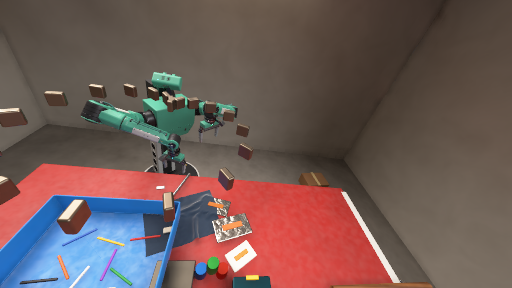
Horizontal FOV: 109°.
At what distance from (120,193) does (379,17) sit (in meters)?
3.092

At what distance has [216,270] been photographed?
0.846 m

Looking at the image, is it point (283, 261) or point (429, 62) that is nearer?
point (283, 261)

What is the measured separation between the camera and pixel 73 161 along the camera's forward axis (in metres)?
2.174

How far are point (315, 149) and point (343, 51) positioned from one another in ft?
5.211

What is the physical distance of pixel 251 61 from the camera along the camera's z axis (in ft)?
7.671

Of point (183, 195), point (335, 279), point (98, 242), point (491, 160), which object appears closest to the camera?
point (98, 242)

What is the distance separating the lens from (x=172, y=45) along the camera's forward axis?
215.5cm

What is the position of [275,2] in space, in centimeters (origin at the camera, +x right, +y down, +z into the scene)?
(21.1, -153.4, 200.7)

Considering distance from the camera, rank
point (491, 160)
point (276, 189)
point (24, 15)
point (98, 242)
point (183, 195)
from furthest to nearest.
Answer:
point (24, 15)
point (491, 160)
point (276, 189)
point (183, 195)
point (98, 242)

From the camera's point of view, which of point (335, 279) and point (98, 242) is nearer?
point (98, 242)

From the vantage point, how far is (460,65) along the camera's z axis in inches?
76.20

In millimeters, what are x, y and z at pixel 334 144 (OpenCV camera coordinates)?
(1390, 9, 3278)

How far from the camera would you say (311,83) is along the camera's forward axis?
2.580 meters

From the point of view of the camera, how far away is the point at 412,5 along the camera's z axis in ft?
7.027

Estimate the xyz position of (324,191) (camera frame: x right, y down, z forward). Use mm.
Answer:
(575, 399, 1554)

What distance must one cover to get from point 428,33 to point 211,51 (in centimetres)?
268.1

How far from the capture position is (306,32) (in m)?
2.204

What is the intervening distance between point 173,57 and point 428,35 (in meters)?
3.138

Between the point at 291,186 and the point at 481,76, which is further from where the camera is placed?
the point at 481,76

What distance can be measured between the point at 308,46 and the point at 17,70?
3411 millimetres

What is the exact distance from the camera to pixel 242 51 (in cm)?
226.1

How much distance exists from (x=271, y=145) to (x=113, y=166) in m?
2.205
